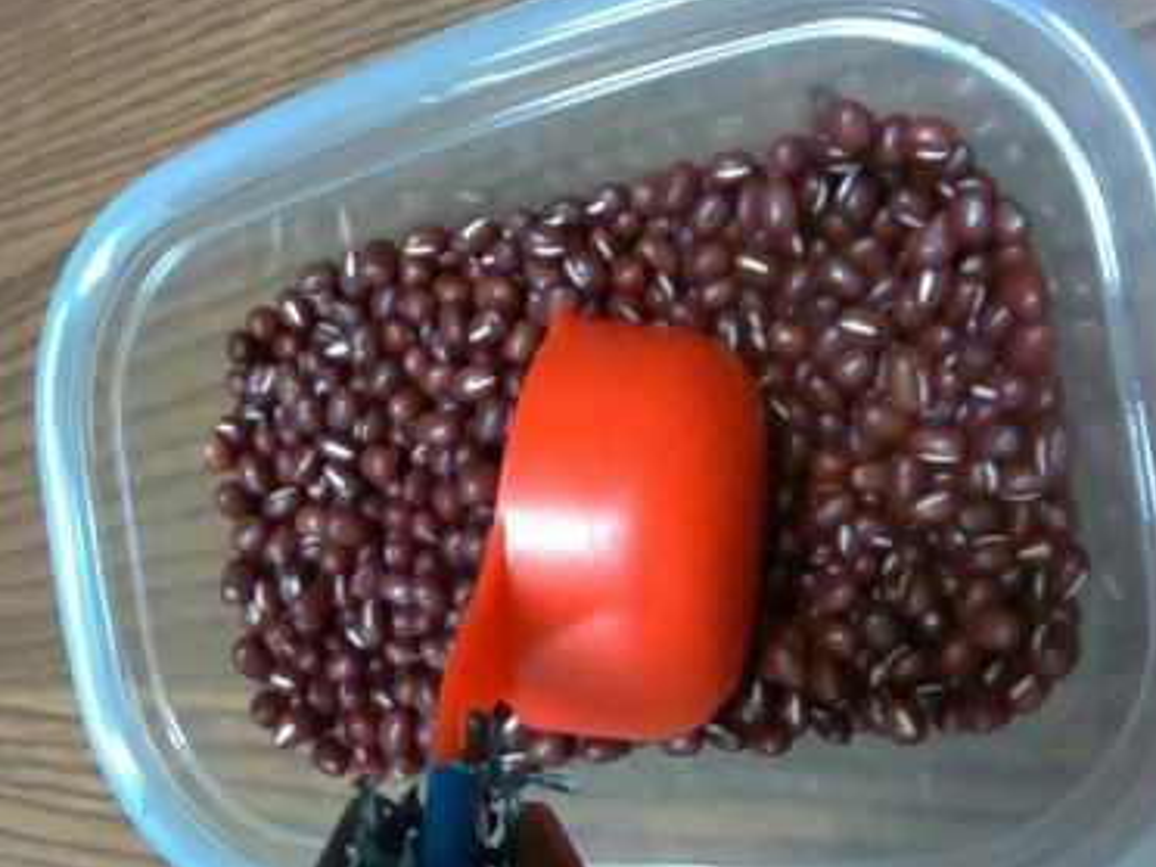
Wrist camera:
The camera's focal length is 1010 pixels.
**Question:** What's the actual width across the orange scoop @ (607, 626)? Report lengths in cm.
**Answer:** About 3.8 centimeters, judging by the image.

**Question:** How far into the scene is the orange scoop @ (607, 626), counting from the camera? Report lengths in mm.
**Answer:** Somewhere near 129 millimeters.

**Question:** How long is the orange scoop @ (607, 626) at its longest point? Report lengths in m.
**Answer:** I'd put the orange scoop @ (607, 626) at 0.057 meters.

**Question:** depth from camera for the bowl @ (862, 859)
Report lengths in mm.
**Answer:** About 181 millimeters.

